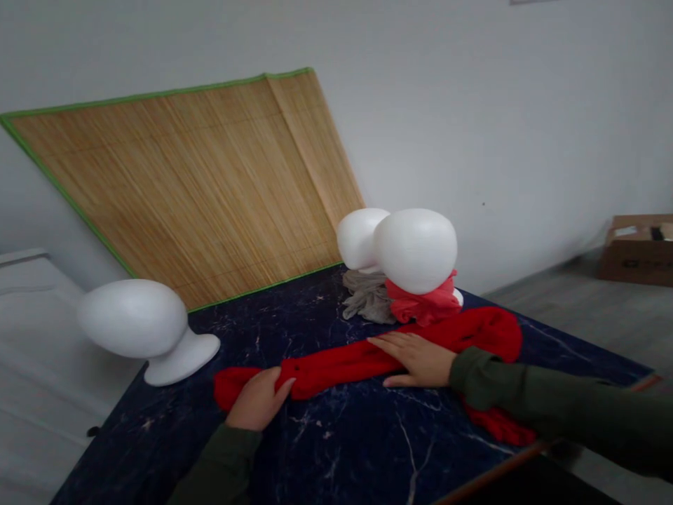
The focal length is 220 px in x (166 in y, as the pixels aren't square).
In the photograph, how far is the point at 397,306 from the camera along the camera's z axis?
0.443 metres

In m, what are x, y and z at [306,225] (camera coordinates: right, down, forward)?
(-0.111, -0.129, 0.815)

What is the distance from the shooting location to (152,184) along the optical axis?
0.645 metres

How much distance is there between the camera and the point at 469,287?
194.6 centimetres

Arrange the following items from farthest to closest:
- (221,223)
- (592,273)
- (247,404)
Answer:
(592,273)
(221,223)
(247,404)

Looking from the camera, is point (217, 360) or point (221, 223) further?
point (221, 223)

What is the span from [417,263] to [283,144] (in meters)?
0.664

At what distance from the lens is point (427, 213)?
1.306 feet

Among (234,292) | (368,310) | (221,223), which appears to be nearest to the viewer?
(368,310)

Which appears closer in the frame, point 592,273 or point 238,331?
point 238,331

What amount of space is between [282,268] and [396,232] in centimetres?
54.3

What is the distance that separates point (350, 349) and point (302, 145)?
79.4cm

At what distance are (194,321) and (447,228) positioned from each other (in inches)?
32.30

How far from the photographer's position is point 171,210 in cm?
67.3

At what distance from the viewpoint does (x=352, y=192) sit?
84.1 centimetres

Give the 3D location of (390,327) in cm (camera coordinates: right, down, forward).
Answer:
(11.4, 20.9, 45.8)

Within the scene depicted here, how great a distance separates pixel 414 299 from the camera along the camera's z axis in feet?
1.400

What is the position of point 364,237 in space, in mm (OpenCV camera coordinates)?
(72, -53, 586)

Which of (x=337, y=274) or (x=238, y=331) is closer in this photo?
(x=238, y=331)

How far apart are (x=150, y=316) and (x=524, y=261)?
237.6 centimetres

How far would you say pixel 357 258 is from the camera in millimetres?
586

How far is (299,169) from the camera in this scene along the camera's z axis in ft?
2.478

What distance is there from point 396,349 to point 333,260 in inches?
22.98
